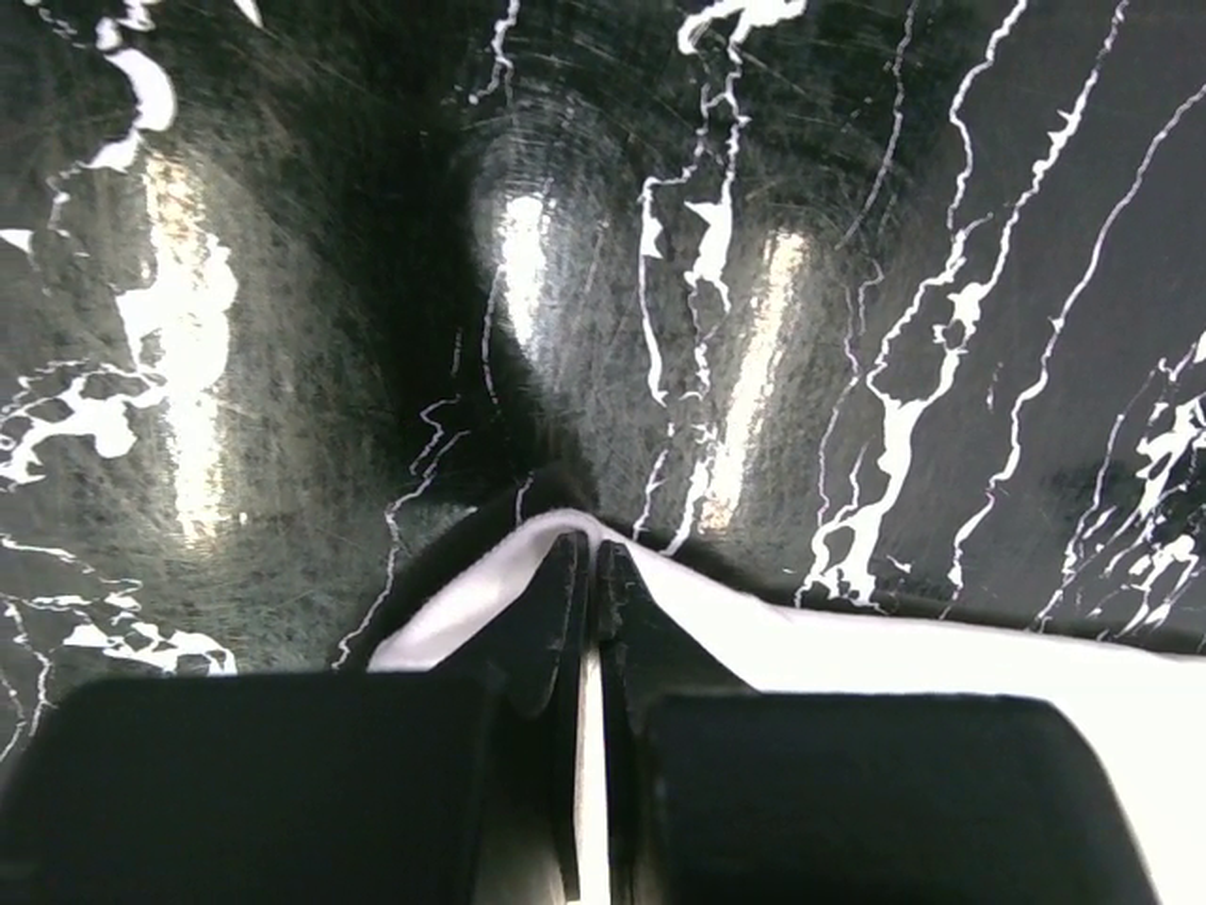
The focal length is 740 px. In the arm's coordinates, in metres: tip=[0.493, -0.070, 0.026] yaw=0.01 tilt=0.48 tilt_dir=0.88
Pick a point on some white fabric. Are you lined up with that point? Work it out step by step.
White fabric: at (1107, 679)
Going straight down, the gripper lands at: (579, 524)
Error right in the image ≈ 0.180 m
Error up in the image ≈ -0.092 m
Image right, in the arm's axes = (cos(yaw), sin(yaw)) = (cos(0.01), sin(0.01)) = (1.000, 0.010)
Image up, in the arm's axes = (-sin(yaw), cos(yaw)) = (-0.010, 1.000)
Move = error right * image right + error up * image up = 0.180 * (1.000, 0.010) + (-0.092) * (-0.010, 1.000) = (0.181, -0.090) m
Target = tip + move = (0.493, -0.070) + (0.181, -0.090) = (0.674, -0.160) m
Distance to move = sqrt(0.181^2 + (-0.090)^2) = 0.202 m
Lined up (within 0.02 m)? 0.202 >= 0.02, so no
